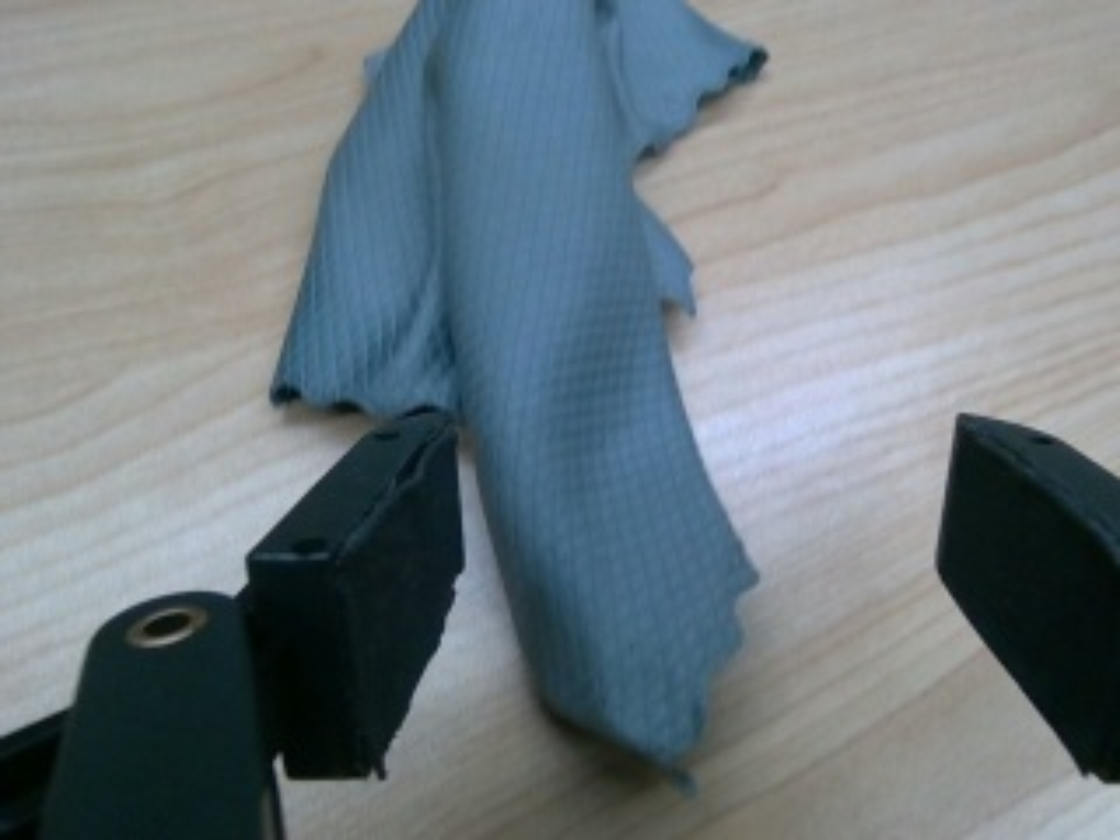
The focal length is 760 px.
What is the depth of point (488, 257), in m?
0.142
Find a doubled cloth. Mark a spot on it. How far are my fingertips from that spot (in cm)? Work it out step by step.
Where the fingertips would meet: pixel (695, 471), depth: about 11.4 cm
Doubled cloth: pixel (498, 267), depth: about 14.1 cm
Ahead = object depth - fingertip depth = 14.1 - 11.4 = 2.7 cm
Right of the fingertips: about -3.4 cm
Down from the fingertips: about -3.6 cm
Straight-line distance = sqrt(ahead^2 + right^2 + down^2) = sqrt(2.7^2 + (-3.4)^2 + (-3.6)^2) = 5.6 cm
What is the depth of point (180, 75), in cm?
20.0
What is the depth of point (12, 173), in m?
0.176
